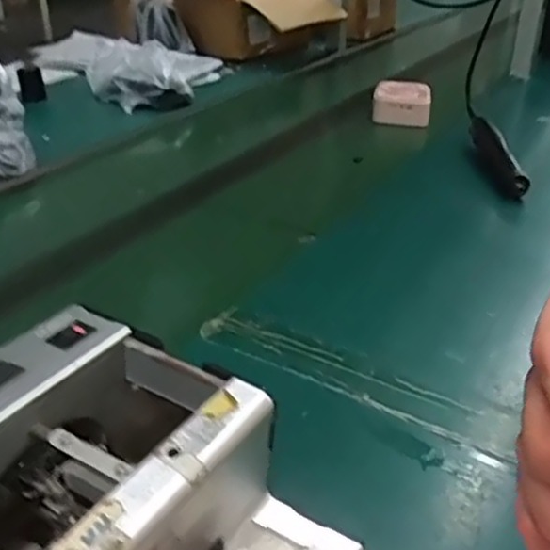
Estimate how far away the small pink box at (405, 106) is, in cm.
120.4
